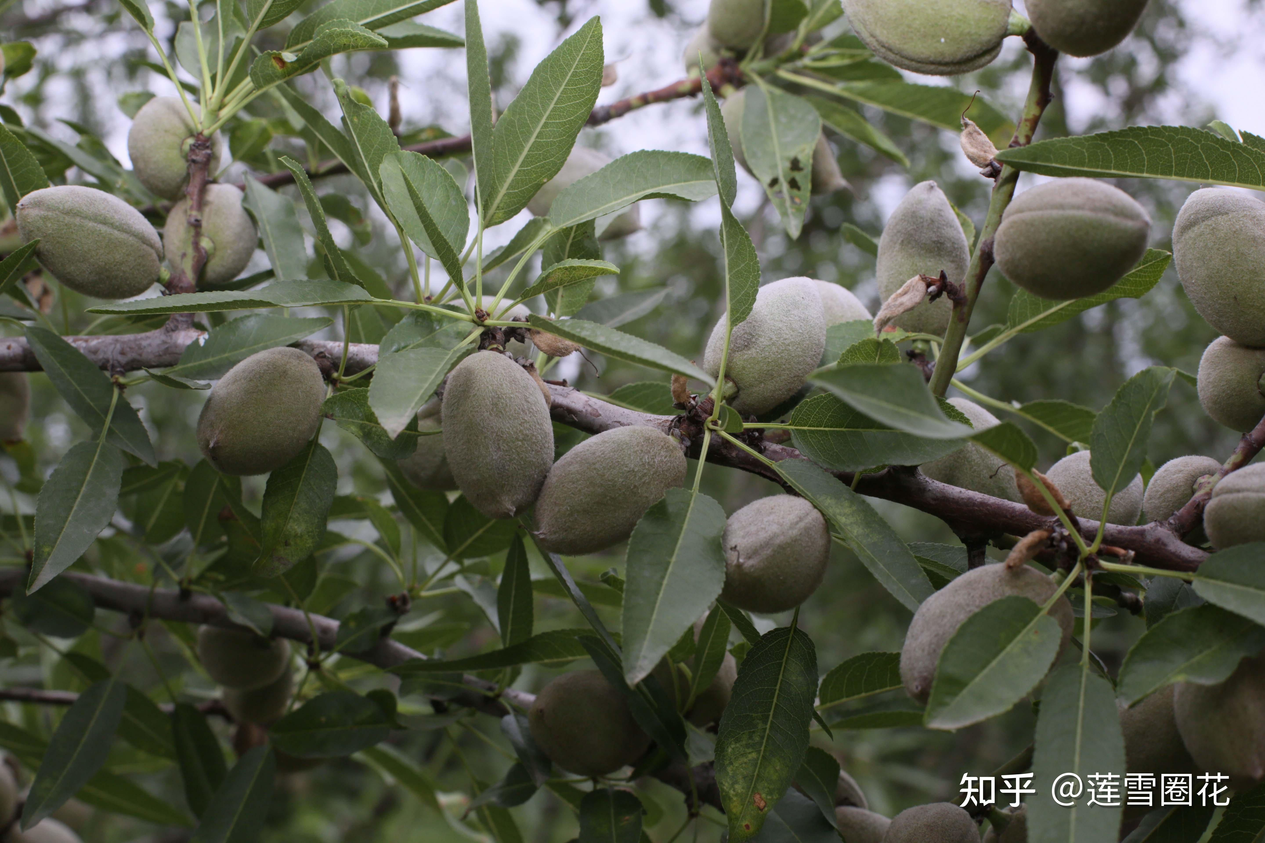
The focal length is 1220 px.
Could you tell me whether the narrow green leaf located at (671, 575) would fit into a gap 0.3 inches wide? -> No.
How long is the young unripe almond located at (496, 434), as best you can tell? Answer in inches. -> Around 1.5 inches, longest side.
2 inches wide hole, the pale green fruit skin located at (964, 607) pass or not -> Yes.
